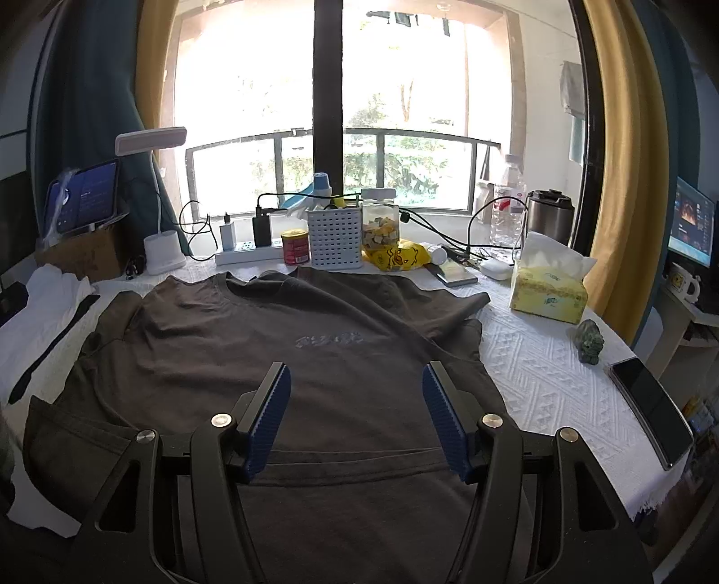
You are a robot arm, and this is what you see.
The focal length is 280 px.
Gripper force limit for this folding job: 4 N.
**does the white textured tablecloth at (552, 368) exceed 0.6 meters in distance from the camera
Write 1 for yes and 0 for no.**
0

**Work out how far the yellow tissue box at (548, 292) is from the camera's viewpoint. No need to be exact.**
I'd say 0.31 meters.

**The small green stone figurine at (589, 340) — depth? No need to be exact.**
Roughly 0.24 meters from the viewpoint.

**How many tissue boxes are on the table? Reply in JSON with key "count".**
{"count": 1}

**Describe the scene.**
A dark shirt is spread out on a table with a white textured cloth, in front of a bright window with blue and yellow curtains. Along the back are a lamp, a power strip, a white basket, a jar, bottles and a tissue box. A phone lies on the right, and two gripper fingers reach in from the bottom.

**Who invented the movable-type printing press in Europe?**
Johannes Gutenberg introduced it in Europe in the 15th century.

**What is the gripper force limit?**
4 N

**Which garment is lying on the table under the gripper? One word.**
Shirt

